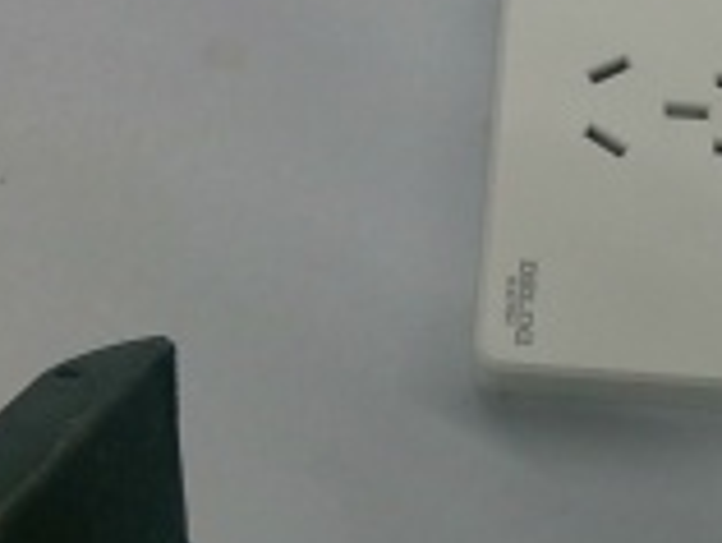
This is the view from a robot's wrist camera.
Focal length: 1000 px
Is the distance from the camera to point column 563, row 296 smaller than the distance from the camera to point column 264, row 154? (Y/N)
Y

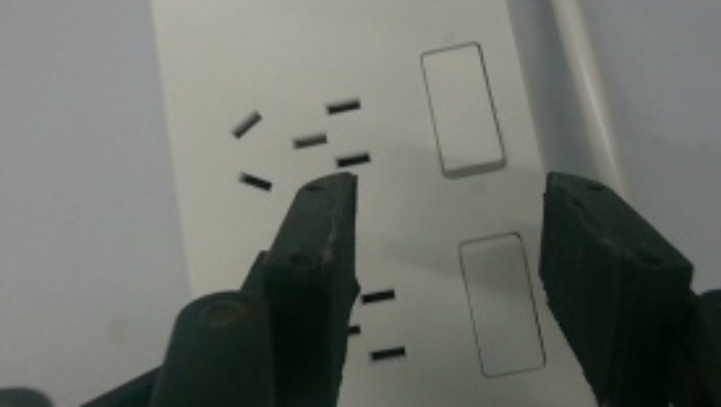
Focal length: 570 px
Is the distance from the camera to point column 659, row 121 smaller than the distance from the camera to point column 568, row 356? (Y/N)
N

